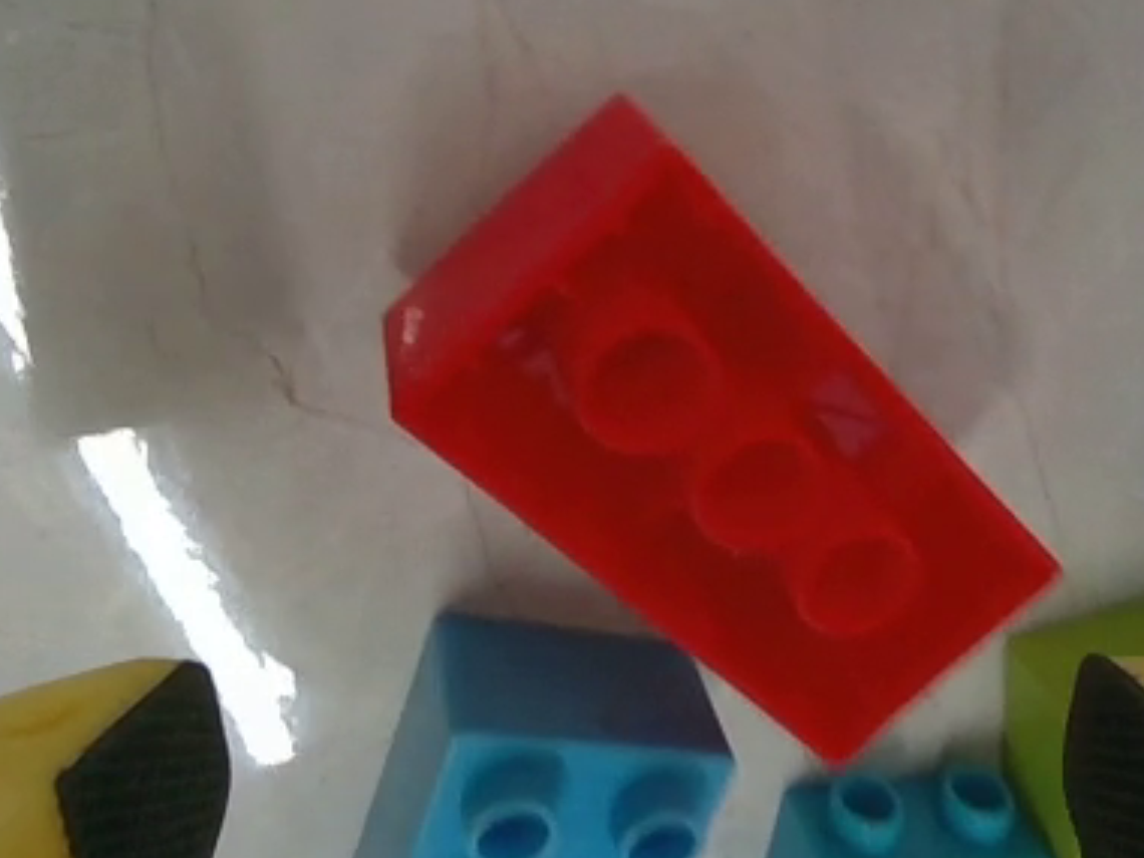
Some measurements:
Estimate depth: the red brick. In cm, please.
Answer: 10.6 centimetres.
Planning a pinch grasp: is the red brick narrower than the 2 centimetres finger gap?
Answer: No.
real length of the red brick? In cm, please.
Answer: 6.6 centimetres.
